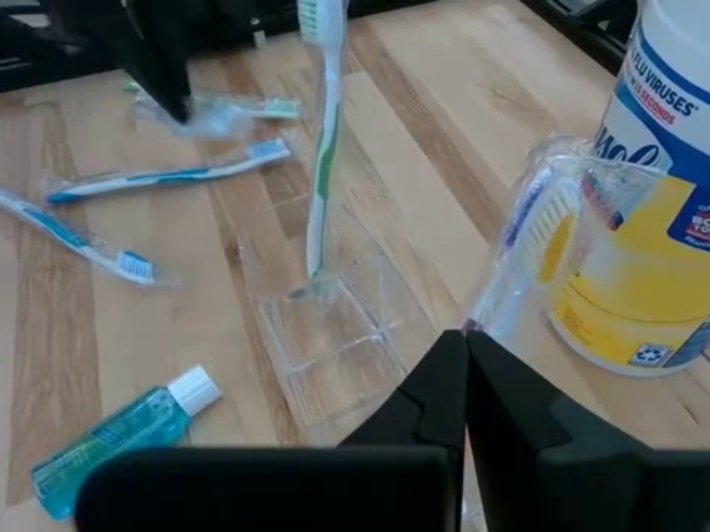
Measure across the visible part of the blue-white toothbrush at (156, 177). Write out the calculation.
True span: about 18.5 cm
Edge pixels: (48, 200), (289, 149)
Span in the image = sqrt((289 - 48)^2 + (200 - 149)^2) = 246 px
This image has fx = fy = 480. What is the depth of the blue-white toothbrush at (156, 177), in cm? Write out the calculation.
Depth = focal length * true span / span in the image = 480 * 18.5 / 246 = 36.1 cm
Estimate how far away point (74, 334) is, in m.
0.30
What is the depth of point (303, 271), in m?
0.33
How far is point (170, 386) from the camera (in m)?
0.26
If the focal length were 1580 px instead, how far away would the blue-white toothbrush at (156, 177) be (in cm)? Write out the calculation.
Depth = focal length * true span / span in the image = 1580 * 18.5 / 246 = 118.8 cm
